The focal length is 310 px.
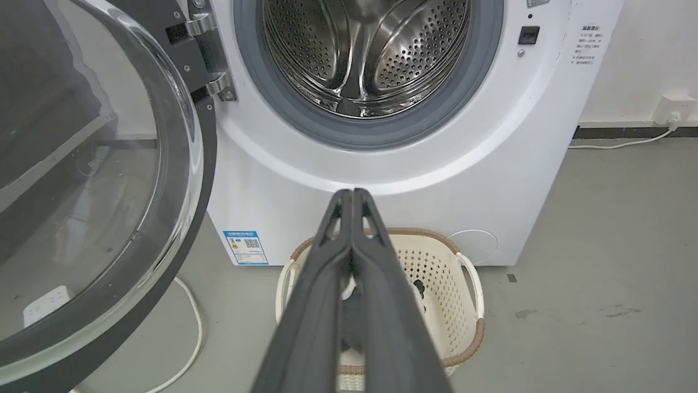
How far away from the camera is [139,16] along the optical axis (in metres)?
0.29

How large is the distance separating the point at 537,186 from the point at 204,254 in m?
0.74

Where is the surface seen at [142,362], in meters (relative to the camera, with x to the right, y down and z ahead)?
(-0.383, 0.309, 0.587)

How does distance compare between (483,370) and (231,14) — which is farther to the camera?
(483,370)

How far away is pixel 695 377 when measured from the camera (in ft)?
1.56

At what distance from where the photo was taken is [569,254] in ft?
2.25

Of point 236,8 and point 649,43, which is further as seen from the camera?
point 649,43

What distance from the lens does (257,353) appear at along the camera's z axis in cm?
58.2

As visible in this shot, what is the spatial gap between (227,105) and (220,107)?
0.45 inches

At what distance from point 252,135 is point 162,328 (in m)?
0.45

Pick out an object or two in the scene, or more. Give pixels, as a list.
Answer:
- door [72, 168]

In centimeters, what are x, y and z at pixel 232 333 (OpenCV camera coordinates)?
(-22.6, 26.6, 61.6)

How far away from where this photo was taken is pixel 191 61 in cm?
36.9

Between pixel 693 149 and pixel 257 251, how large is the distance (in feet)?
4.58

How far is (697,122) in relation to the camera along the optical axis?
3.056ft

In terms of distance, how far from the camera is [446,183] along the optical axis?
50.4 cm

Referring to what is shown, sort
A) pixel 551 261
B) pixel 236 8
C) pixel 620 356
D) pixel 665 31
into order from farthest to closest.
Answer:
1. pixel 665 31
2. pixel 551 261
3. pixel 620 356
4. pixel 236 8

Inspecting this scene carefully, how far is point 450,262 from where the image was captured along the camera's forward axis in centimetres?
54.4
